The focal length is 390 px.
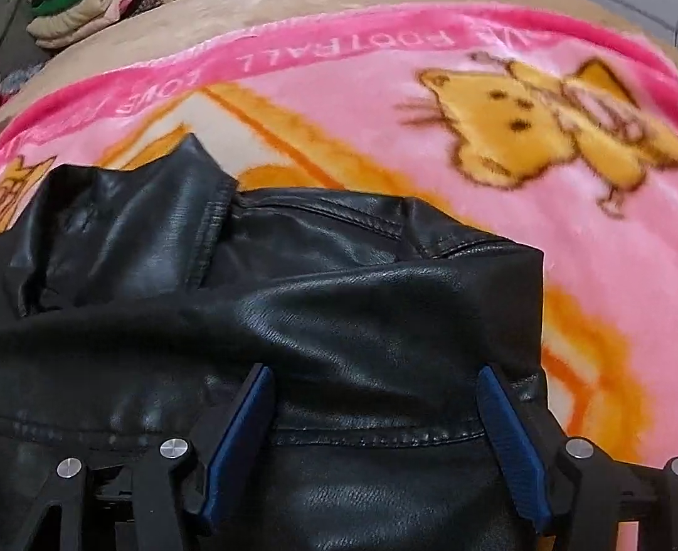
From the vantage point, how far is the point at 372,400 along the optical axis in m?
0.11

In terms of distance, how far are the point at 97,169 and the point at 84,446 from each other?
215 mm

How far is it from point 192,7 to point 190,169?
1114 millimetres

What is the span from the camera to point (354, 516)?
0.09m

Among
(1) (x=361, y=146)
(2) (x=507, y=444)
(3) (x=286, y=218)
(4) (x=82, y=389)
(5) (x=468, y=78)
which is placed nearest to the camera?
(2) (x=507, y=444)

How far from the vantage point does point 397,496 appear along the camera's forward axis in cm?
9.4

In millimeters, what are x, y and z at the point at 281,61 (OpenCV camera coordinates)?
(-63, -217, 347)

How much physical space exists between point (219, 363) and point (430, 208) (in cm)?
10.4

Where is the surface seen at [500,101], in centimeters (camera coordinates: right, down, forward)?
(11.3, -12.5, 23.7)

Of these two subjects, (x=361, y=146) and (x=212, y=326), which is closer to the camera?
(x=212, y=326)

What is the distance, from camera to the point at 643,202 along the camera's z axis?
15.9 centimetres

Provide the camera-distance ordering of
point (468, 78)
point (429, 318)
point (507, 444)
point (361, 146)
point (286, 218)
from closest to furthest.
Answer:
point (507, 444), point (429, 318), point (286, 218), point (361, 146), point (468, 78)

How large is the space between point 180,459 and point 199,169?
0.16m

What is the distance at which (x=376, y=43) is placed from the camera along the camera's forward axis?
344 mm

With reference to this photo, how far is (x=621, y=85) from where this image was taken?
23.7 centimetres

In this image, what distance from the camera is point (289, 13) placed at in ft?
1.85

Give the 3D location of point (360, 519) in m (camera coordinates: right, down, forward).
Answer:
(0.004, 0.067, 0.090)

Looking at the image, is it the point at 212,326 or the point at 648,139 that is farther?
the point at 648,139

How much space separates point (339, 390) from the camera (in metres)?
0.11

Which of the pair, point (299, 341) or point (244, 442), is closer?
point (244, 442)

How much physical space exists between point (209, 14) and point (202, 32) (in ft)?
0.71

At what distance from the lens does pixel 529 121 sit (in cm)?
21.7

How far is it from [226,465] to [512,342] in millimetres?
89
